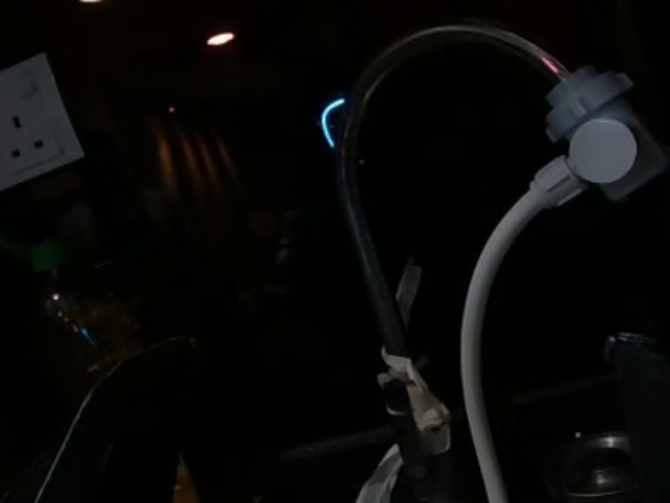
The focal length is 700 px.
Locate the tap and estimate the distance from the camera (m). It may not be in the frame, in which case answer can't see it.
[371, 266], 0.432 metres

